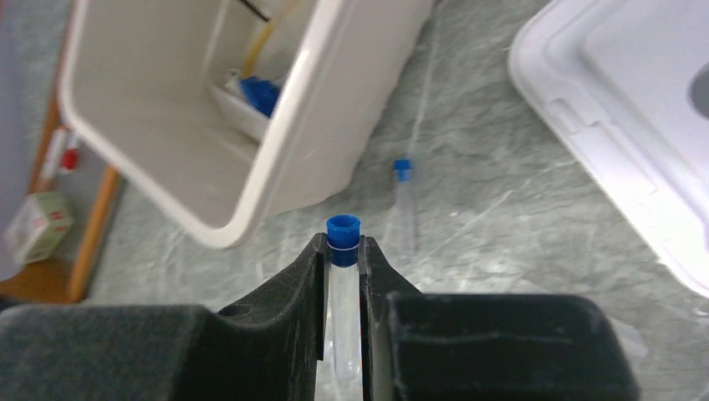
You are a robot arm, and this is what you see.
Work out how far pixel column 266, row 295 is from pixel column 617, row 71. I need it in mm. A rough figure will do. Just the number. 246
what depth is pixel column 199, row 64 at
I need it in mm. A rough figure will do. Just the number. 340
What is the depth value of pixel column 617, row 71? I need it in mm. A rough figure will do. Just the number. 220
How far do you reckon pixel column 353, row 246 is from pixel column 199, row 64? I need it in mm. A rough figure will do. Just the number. 289
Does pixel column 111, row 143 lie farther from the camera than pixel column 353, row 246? yes
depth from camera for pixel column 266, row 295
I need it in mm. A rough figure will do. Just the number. 85
